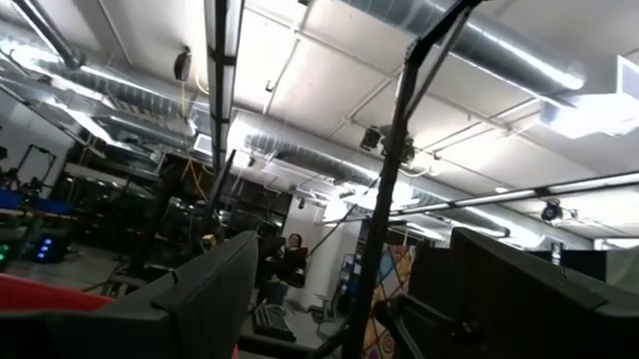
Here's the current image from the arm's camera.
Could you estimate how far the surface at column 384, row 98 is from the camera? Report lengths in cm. It's roughly 338.4cm from the lens.
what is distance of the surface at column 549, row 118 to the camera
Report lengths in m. 2.323m, roughly.
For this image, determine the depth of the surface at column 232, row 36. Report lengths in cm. That's 193.2cm.
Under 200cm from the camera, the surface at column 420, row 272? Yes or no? no
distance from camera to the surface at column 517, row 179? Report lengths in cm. I'd say 419.5cm.
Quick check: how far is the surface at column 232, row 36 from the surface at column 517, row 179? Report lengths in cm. roughly 392.7cm
